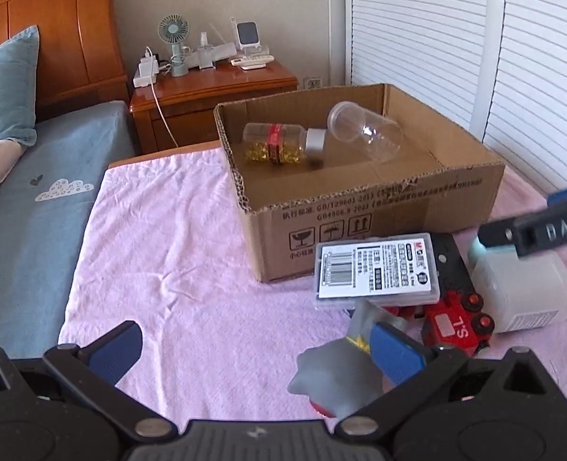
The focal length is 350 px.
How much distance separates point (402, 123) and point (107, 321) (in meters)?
0.43

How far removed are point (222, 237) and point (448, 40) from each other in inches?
30.26

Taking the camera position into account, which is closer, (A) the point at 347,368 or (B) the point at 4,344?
(A) the point at 347,368

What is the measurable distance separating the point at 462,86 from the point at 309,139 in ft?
1.96

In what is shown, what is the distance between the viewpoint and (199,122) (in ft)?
3.00

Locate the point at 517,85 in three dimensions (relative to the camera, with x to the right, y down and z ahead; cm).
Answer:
(45.9, -28.0, 52.3)

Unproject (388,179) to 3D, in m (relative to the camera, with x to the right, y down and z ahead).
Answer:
(0.112, -0.054, 0.357)

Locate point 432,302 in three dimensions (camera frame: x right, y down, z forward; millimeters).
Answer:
(99, 47, 213)

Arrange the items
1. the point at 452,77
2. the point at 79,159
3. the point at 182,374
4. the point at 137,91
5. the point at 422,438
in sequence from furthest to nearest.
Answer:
the point at 137,91
the point at 452,77
the point at 79,159
the point at 182,374
the point at 422,438

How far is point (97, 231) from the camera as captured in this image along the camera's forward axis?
0.34 meters

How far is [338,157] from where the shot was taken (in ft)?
1.31

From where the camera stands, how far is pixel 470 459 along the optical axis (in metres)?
0.04

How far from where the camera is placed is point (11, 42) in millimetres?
707

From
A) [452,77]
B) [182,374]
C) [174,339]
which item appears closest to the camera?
[182,374]

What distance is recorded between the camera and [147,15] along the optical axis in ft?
3.20

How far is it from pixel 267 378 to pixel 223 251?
0.434ft

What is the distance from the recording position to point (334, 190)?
13.74 inches

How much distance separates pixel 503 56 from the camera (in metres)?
0.53

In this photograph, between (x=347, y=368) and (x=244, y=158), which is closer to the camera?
(x=347, y=368)

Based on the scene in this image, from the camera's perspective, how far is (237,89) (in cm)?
89.2

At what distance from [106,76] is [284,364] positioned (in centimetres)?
104.0

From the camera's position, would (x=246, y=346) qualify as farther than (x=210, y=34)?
No

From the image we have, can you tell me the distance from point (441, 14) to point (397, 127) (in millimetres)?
605
